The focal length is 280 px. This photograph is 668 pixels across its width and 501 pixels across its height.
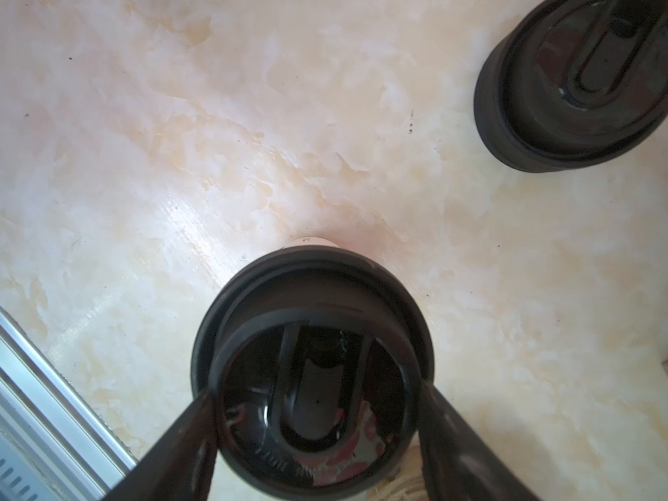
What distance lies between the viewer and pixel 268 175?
0.663 ft

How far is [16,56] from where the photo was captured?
190 millimetres

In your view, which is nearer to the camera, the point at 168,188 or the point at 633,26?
the point at 633,26

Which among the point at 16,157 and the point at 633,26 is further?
the point at 16,157

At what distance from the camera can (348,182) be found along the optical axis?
20.2 centimetres

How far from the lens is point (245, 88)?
0.627 feet

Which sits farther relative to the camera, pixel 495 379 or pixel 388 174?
pixel 495 379

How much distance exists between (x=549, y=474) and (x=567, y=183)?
0.211 metres

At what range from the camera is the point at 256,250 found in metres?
0.213

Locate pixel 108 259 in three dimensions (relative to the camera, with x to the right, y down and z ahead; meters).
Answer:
(-0.184, 0.007, 0.217)

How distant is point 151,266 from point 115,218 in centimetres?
4.5

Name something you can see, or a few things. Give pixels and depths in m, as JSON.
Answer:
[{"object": "black lid", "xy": [311, 278], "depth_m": 0.095}]

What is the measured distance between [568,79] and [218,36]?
0.694ft

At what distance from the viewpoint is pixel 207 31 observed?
0.185 metres

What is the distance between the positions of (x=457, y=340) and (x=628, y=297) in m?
0.118

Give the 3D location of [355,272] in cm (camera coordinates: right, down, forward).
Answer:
(0.8, 0.7, 10.0)

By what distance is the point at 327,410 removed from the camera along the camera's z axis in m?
0.090

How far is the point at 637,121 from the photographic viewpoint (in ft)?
0.490
